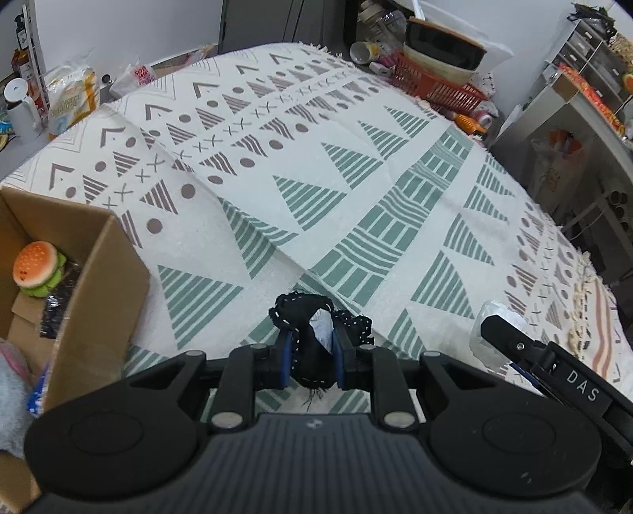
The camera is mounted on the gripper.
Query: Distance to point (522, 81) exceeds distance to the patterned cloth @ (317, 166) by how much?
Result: around 254mm
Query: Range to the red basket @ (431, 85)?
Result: around 430mm
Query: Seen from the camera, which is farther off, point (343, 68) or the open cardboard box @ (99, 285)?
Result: point (343, 68)
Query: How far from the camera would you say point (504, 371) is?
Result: around 242mm
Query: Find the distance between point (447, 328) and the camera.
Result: around 244mm
